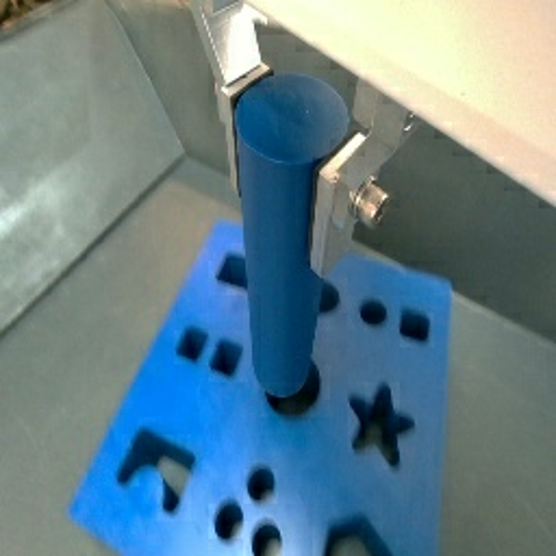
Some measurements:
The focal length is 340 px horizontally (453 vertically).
Where along the depth axis is the spot at pixel (433, 51), counting from the camera? Reply in plain English. Measured from the camera, the spot at pixel (433, 51) is 0.069 m away.
In this picture, how far from the camera is the spot at pixel (38, 181)? Reply in plain English. The spot at pixel (38, 181) has a depth from the camera of 0.405 m.
At what distance from the camera does the spot at pixel (211, 81) appear? Reply in plain English. The spot at pixel (211, 81) appears at a camera distance of 0.417 m.
Give the depth of the spot at pixel (357, 44) relative to the camera. Reply in plain English. The image puts the spot at pixel (357, 44) at a depth of 0.078 m.
If you stretched a string from the spot at pixel (38, 181) straight to the spot at pixel (357, 44), how long would it be? Reply in plain English. The direct distance between the spot at pixel (38, 181) and the spot at pixel (357, 44) works out to 0.448 m.
0.4 m — is the spot at pixel (550, 294) closer than that to the camera? Reply YES or NO. YES
How far does the camera sit from the spot at pixel (324, 24)? Reply in plain English. Measured from the camera, the spot at pixel (324, 24) is 0.084 m away.
